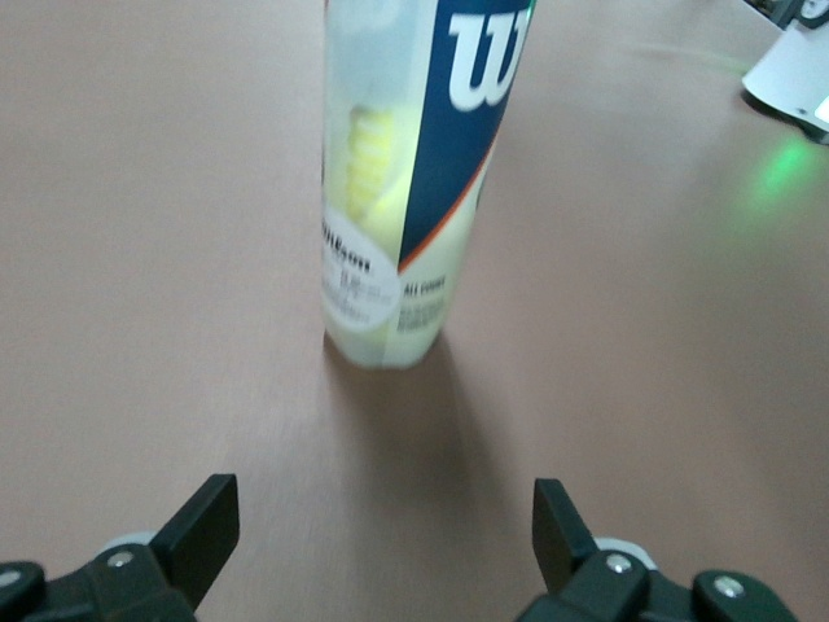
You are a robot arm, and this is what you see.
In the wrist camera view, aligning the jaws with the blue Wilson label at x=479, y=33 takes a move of 30 mm to the right and 152 mm up.
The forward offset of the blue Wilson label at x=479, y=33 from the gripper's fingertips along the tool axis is 8 mm.
